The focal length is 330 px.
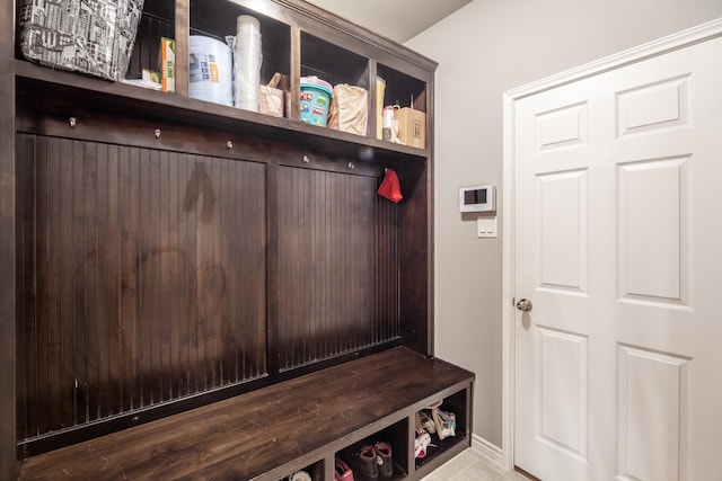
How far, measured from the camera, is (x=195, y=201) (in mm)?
1583

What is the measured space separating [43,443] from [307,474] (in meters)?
1.04

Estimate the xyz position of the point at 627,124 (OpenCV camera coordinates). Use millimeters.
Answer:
(1166, -508, 1429)

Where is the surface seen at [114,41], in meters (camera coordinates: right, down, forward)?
(-0.85, -0.69, 1.13)

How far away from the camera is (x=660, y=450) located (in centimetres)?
137

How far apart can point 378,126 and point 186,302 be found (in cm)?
140

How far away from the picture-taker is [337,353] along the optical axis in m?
2.10

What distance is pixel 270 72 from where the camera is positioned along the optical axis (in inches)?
71.7

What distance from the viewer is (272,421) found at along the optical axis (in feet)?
4.92

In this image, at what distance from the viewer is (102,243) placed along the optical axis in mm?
1378

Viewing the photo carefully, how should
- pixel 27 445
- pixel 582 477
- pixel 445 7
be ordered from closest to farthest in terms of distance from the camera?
1. pixel 27 445
2. pixel 582 477
3. pixel 445 7

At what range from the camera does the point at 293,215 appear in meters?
1.90

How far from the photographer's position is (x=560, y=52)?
1.63 m

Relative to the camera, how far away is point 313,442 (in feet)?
4.51

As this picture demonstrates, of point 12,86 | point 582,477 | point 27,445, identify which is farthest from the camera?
point 582,477

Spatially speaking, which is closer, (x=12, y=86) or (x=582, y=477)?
(x=12, y=86)

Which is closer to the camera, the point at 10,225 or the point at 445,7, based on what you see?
the point at 10,225

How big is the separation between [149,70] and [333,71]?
1019 mm

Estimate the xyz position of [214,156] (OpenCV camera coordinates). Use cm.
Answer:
(-72, -42, 161)

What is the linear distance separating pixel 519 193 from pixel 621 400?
107 centimetres

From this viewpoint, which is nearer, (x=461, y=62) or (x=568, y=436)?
(x=568, y=436)

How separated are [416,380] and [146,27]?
225 centimetres

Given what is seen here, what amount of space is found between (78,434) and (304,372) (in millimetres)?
1019
